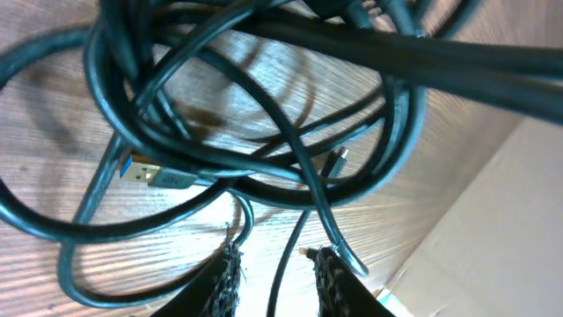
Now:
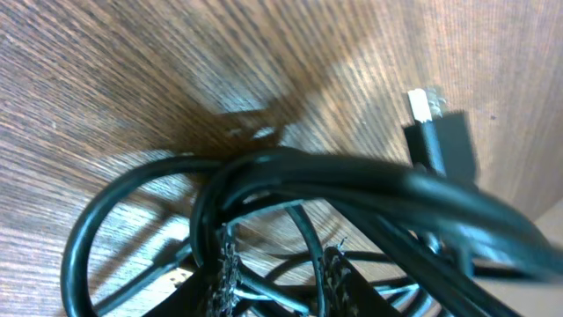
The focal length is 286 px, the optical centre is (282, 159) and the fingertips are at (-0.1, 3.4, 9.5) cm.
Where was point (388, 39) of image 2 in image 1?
out of view
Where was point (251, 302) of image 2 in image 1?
[229, 181]
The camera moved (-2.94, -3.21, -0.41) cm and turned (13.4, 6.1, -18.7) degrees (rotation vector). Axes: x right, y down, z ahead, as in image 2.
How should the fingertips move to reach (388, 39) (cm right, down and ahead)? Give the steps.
Same point in image 1: out of view, so can't triangulate
Depth by eye ≈ 10.9 cm
Right of the camera = (x - centre x) × depth / focal length = (388 - 282) × 10.9 / 286 = 4.0 cm
Down from the camera = (y - centre y) × depth / focal length = (39 - 159) × 10.9 / 286 = -4.6 cm
Offset = (right, down, depth) - fingertips = (4.0, -4.6, 10.9) - (-0.1, 3.4, 9.5) = (4.1, -8.0, 1.4) cm
Between the fingers? no
